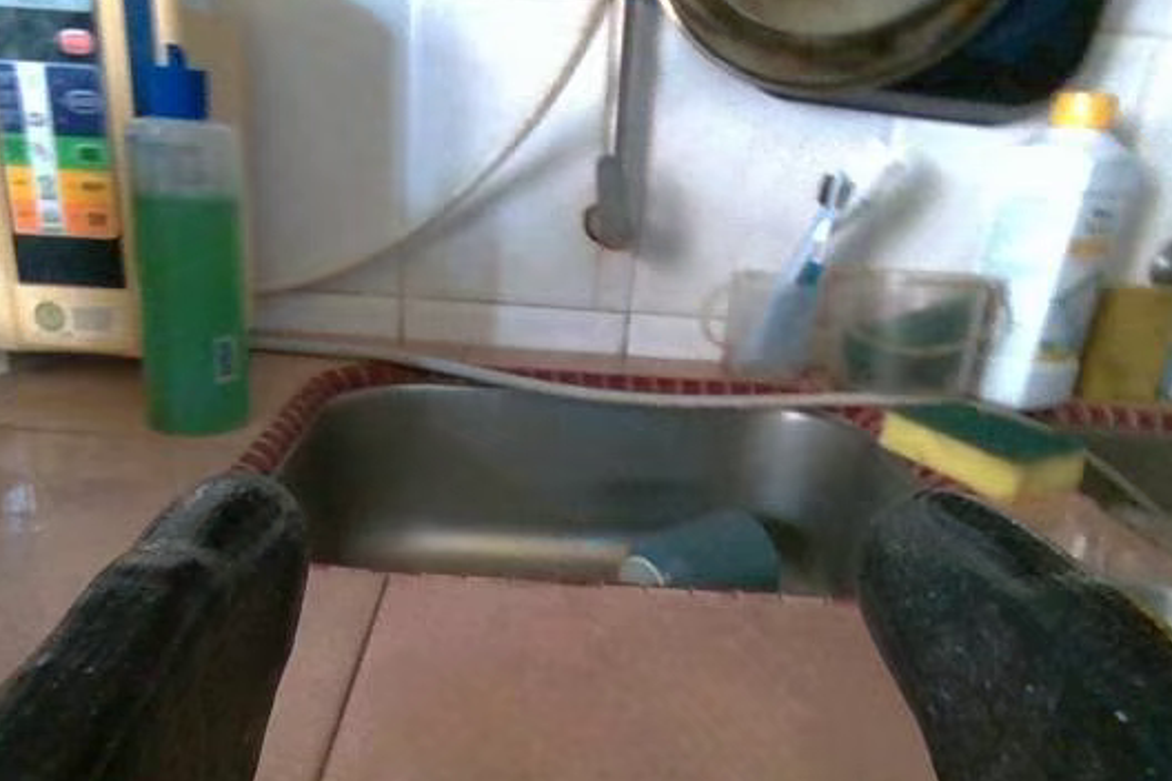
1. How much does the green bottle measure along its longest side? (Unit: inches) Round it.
Approx. 8 inches
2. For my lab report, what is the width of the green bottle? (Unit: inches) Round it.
Approx. 2 inches
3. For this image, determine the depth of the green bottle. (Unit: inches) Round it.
Approx. 18 inches
